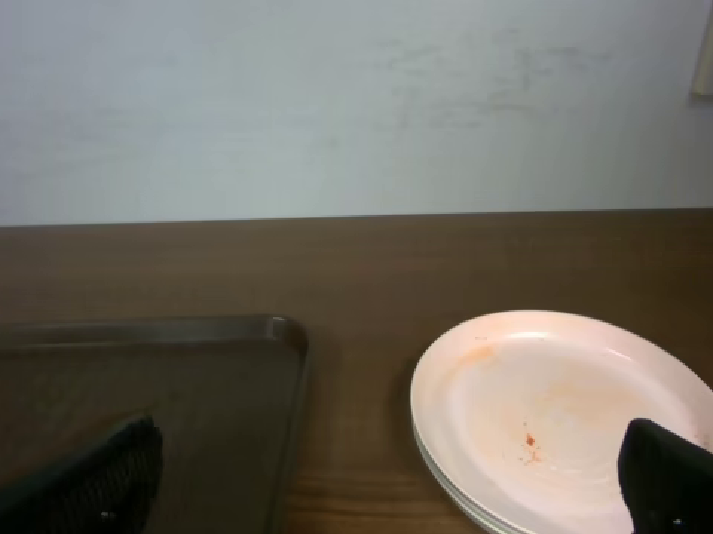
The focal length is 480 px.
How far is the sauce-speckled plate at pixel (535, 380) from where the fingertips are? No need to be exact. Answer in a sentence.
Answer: It's 267 millimeters.
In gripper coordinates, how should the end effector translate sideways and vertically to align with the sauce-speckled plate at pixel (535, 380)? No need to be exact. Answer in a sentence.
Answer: Go 102 millimeters to the right and 142 millimeters down.
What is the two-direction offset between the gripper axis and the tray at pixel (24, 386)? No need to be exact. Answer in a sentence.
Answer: In gripper coordinates, pointing the fingers straight at the tray at pixel (24, 386) calls for a shift of 282 millimeters to the left and 167 millimeters down.
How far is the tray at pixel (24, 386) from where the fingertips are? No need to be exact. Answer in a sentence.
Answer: It's 397 millimeters.
